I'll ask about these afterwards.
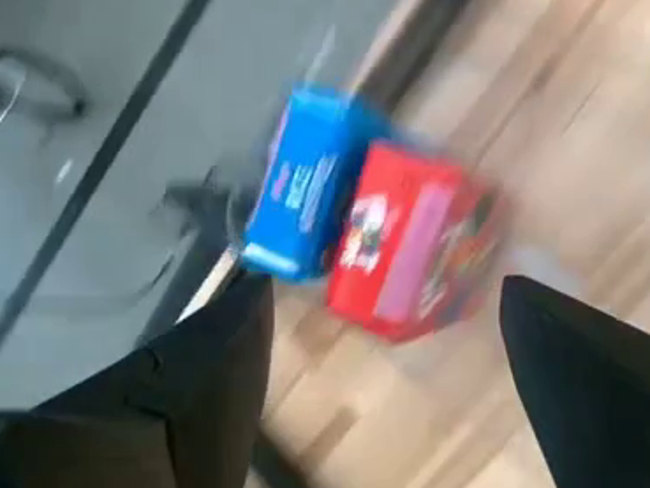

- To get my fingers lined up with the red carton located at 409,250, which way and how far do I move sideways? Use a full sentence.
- Seen from the wrist camera, the red carton located at 409,250 is offset from the fingertips by 1.7 cm to the right.
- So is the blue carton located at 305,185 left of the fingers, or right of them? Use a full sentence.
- To bring the tool in line with the blue carton located at 305,185, nudge it left.
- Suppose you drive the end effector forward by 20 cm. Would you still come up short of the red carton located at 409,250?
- Nope
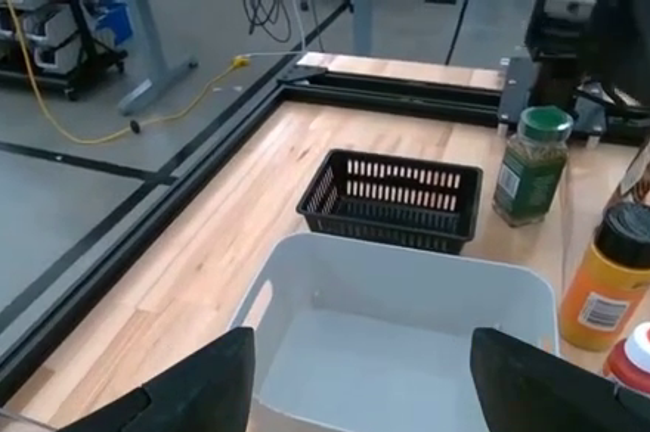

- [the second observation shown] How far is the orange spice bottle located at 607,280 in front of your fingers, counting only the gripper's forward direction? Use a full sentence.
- The axial distance from the jaws to the orange spice bottle located at 607,280 is 20.8 cm.
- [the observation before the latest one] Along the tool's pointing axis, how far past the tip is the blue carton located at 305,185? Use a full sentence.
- The fingertips would come level with the blue carton located at 305,185 after a forward move of 12.8 cm.
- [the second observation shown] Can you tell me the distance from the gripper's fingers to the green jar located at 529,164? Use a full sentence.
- The distance separating the green jar located at 529,164 from the fingertips is 39.1 cm.
